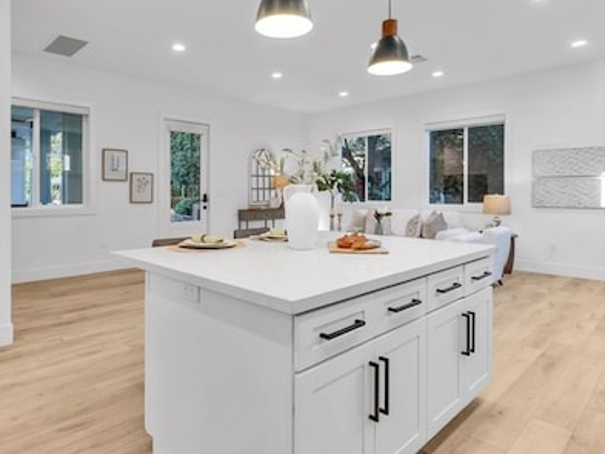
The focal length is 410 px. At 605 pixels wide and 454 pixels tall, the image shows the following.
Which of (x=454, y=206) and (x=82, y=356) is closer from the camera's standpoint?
(x=82, y=356)

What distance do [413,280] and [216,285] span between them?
797 mm

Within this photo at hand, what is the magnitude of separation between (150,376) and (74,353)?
4.81ft

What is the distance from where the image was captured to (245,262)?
1.67m

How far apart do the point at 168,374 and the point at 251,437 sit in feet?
1.71

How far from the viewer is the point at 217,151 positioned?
275 inches

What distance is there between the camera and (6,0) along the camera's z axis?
2735 millimetres

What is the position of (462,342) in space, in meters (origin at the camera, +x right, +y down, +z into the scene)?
(0.75, 0.54, 2.06)

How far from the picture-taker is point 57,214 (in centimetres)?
517

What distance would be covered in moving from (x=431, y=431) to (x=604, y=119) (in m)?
5.42

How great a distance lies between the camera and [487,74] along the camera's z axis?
19.8 ft

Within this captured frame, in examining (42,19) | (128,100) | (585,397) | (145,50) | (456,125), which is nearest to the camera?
(585,397)

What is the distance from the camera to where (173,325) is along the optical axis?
5.27ft

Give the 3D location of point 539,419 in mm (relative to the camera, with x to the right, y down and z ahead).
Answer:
(1194, 970, 2283)

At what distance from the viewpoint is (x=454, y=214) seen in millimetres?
6621

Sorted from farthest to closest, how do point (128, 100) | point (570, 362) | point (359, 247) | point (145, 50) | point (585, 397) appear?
point (128, 100)
point (145, 50)
point (570, 362)
point (585, 397)
point (359, 247)

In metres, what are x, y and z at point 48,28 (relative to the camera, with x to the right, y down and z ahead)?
(-2.66, -2.08, 3.93)

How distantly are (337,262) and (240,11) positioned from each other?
9.81 ft

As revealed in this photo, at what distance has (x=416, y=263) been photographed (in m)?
1.70

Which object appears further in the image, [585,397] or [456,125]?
[456,125]

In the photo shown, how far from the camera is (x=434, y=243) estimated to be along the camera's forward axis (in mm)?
2361

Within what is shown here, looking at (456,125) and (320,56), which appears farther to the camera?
(456,125)

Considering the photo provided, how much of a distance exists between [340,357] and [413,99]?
6.69 metres
